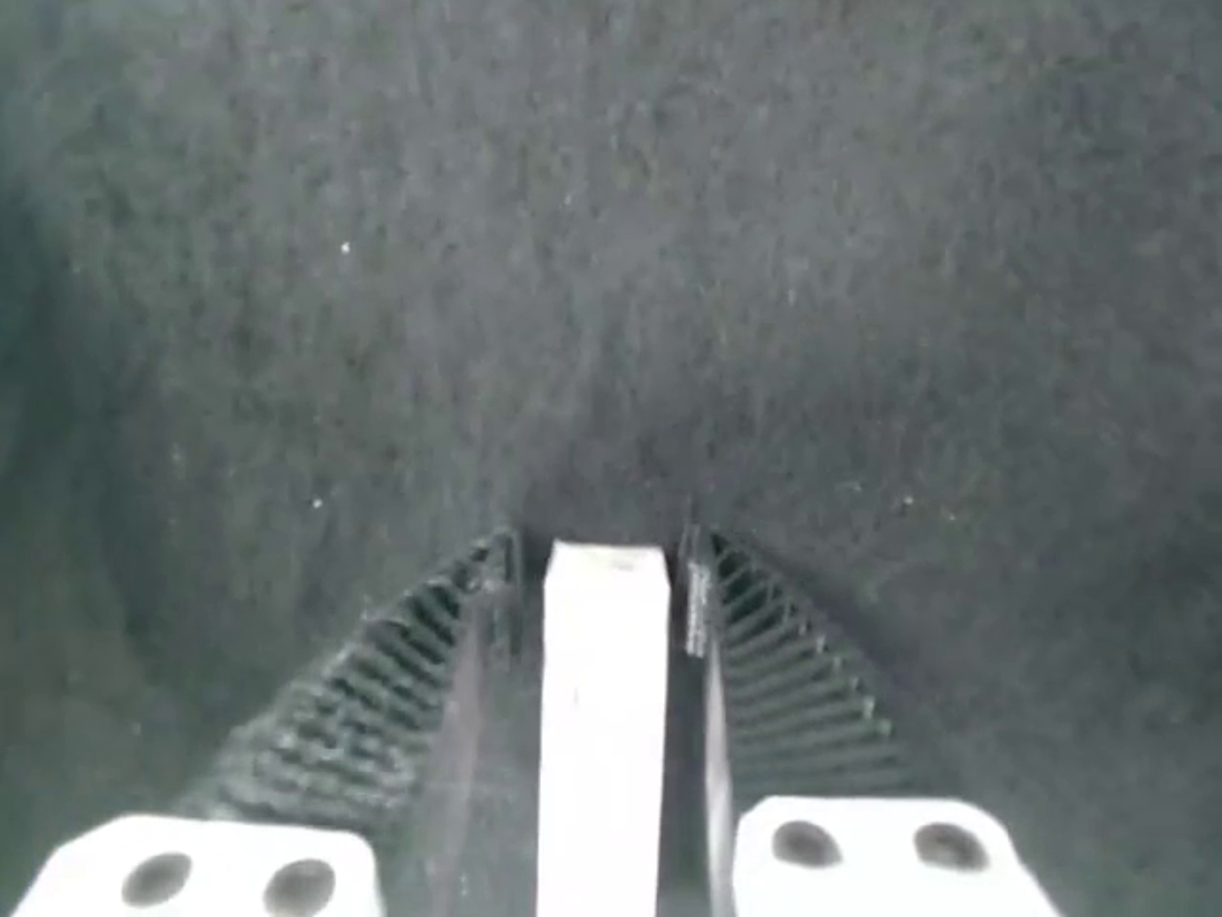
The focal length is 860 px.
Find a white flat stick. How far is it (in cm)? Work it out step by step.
Position in the image: (604, 726)
Opposite edges: (542, 728), (666, 732)
Size in pixels = √((666 − 542)² + (732 − 728)²) = 124 px
True size ≈ 1.7 cm
Distance from the camera = focal length × true size / size in pixels = 860 × 1.7 / 124 = 11.8 cm
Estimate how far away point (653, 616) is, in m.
0.116
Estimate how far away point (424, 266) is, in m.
0.127
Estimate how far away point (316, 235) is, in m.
0.127
